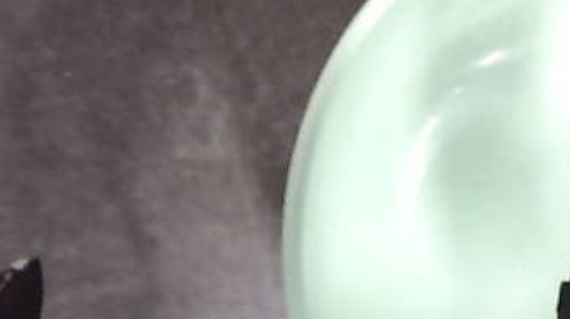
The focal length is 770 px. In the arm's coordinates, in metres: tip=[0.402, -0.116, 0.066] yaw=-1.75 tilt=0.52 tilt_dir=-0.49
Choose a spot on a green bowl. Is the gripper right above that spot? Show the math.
Green bowl: pixel (569, 212)
Where the gripper would land: (303, 282)
Gap right in the picture ≈ 0.078 m
Gap up in the picture ≈ 0.013 m
Picture right, in the arm's axes = (cos(yaw), sin(yaw)) = (cos(-1.75), sin(-1.75)) = (-0.178, -0.984)
Picture up, in the arm's axes = (-sin(yaw), cos(yaw)) = (0.984, -0.178)
Move = gap right × picture right + gap up × picture up = 0.078 × (-0.178, -0.984) + 0.013 × (0.984, -0.178) = (-0.001, -0.079) m
Goal = tip + move = (0.402, -0.116) + (-0.001, -0.079) = (0.401, -0.195) m
Length of the move = √((-0.001)² + (-0.079)²) = 0.079 m
Lined up (within 0.02 m)? 0.079 ≥ 0.02, so no
